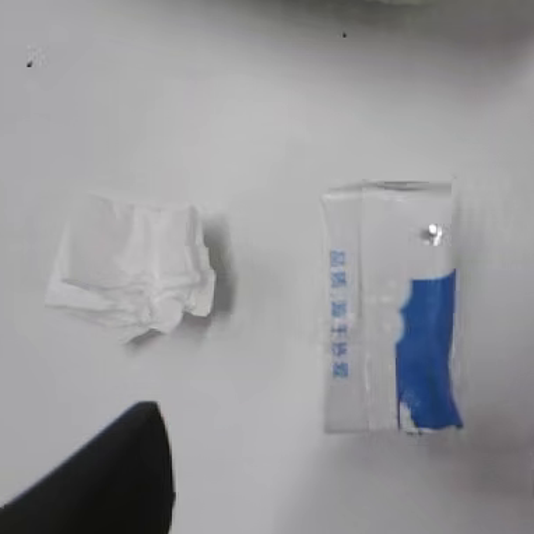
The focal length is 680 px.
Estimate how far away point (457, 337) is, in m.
0.27
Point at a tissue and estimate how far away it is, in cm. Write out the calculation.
Pixel: (133, 269)
Endpoints: (56, 261), (214, 280)
Size in pixels = sqrt((214 - 56)^2 + (280 - 261)^2) = 159 px
Real size ≈ 5.3 cm
Depth = focal length * real size / size in pixels = 680 * 5.3 / 159 = 22.7 cm
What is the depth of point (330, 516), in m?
0.28
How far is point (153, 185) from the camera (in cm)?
26.5
